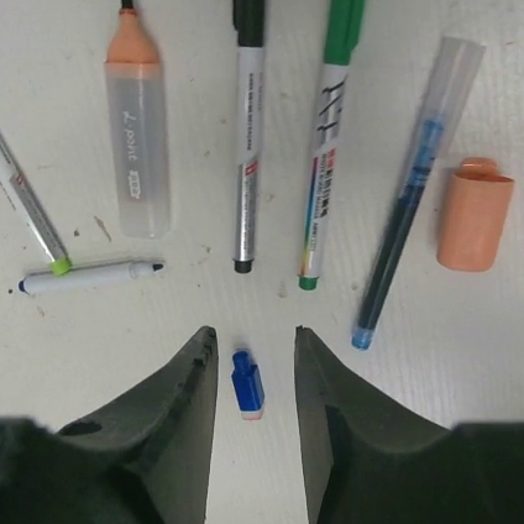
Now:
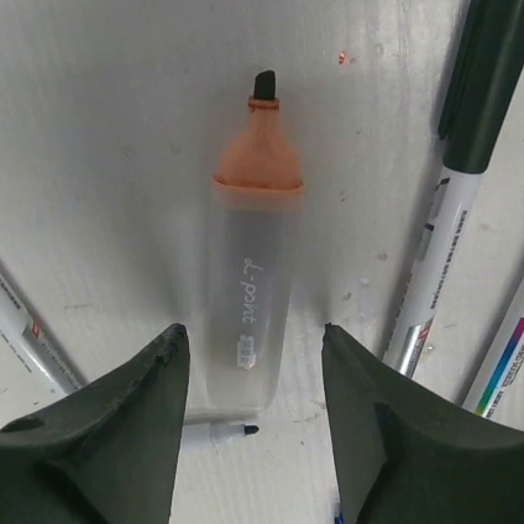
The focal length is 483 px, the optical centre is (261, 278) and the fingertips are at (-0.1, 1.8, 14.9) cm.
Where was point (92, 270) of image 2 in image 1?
[51, 137]
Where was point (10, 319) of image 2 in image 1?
[3, 169]
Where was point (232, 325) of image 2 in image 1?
[124, 164]
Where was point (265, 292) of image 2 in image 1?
[140, 136]
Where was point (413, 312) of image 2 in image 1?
[238, 153]
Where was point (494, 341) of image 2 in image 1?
[306, 183]
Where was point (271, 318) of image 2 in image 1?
[147, 157]
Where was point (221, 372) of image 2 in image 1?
[125, 205]
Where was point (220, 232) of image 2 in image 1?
[112, 98]
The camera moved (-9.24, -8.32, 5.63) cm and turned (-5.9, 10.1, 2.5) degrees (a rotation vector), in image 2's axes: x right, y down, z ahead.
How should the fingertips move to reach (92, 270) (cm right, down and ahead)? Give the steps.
In image 1: (51, 137)
Lens distortion: small
Without the rotation = (51, 137) rotated by (5.9, -10.1, -2.5) degrees = (-79, 76)
Disparity in y = 76 - 270 = -194 px
Pixels from centre = 76 - 278 = -202 px
Depth = (focal length * move down - pixels from centre * move ahead) / disparity = (483 * (-8.32) - (-202) * 5.63) / (-194) = (-4018.56 - (-1137.26)) / (-194) = -2881.3 / (-194) = 14.9 cm
Right of the camera = (x - centre x) * depth / focal length = (92 - 261) * 14.9 / 483 = -5.2 cm
Down from the camera = (y - centre y) * depth / focal length = (270 - 278) * 14.9 / 483 = -0.2 cm
From the fingertips = (right, down, depth) - fingertips = (-5.2, -0.2, 14.9) - (-0.1, 1.8, 14.9) = (-5.1, -2.0, 0.0) cm
Would the fingertips close on that exact spot? no
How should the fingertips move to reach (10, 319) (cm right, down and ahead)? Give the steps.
In image 1: (3, 169)
Lens distortion: small
Without the rotation = (3, 169) rotated by (5.9, -10.1, -2.5) degrees = (-137, 113)
Disparity in y = 113 - 319 = -206 px
Pixels from centre = 113 - 278 = -165 px
Depth = (focal length * move down - pixels from centre * move ahead) / disparity = (483 * (-8.32) - (-165) * 5.63) / (-206) = (-4018.56 - (-928.95)) / (-206) = -3089.61 / (-206) = 15.0 cm
Right of the camera = (x - centre x) * depth / focal length = (10 - 261) * 15.0 / 483 = -7.8 cm
Down from the camera = (y - centre y) * depth / focal length = (319 - 278) * 15.0 / 483 = 1.3 cm
From the fingertips = (right, down, depth) - fingertips = (-7.8, 1.3, 15.0) - (-0.1, 1.8, 14.9) = (-7.7, -0.5, 0.1) cm
Would the fingertips close on that exact spot? no
